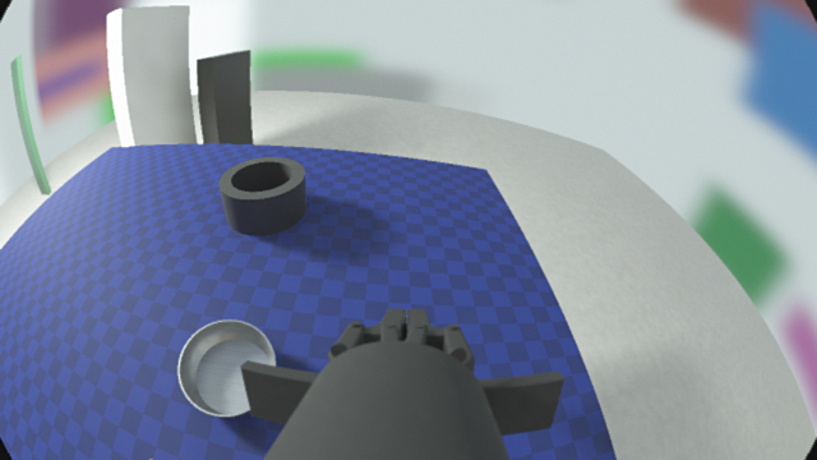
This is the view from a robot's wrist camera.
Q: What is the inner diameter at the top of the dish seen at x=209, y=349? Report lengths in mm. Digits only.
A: 74
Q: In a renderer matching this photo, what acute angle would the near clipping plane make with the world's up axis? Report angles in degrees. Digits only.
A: 37
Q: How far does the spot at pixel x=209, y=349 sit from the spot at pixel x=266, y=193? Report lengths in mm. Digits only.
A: 165
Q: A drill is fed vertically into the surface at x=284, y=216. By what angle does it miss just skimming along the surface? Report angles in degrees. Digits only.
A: 0
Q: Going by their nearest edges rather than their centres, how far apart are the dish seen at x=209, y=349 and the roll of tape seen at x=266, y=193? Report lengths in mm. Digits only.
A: 126
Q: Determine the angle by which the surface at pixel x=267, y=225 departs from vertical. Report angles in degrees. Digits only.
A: 0
